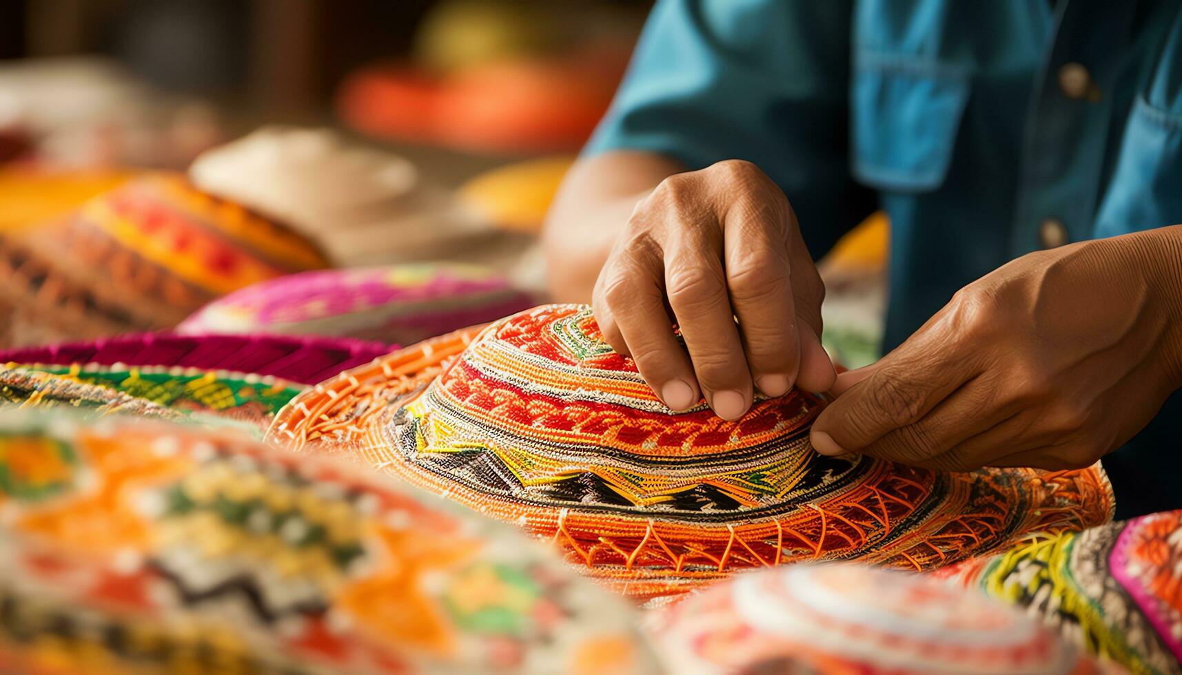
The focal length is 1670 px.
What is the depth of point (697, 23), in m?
1.223
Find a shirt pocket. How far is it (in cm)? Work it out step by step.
Location: (904, 120)
Opposite edges: (894, 191), (914, 58)
Apparent size = sqrt((914 - 894)^2 + (191 - 58)^2) = 134 px
Physical size ≈ 9.3 cm
Depth = focal length * physical size / apparent size = 1670 * 9.3 / 134 = 115.9 cm
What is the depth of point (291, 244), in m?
1.245
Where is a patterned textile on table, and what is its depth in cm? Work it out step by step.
Location: (659, 465)
Opposite edges: (280, 412), (1107, 518)
Apparent size = sqrt((1107 - 280)^2 + (518 - 412)^2) = 834 px
Physical size ≈ 33.1 cm
Depth = focal length * physical size / apparent size = 1670 * 33.1 / 834 = 66.3 cm
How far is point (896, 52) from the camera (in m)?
1.153
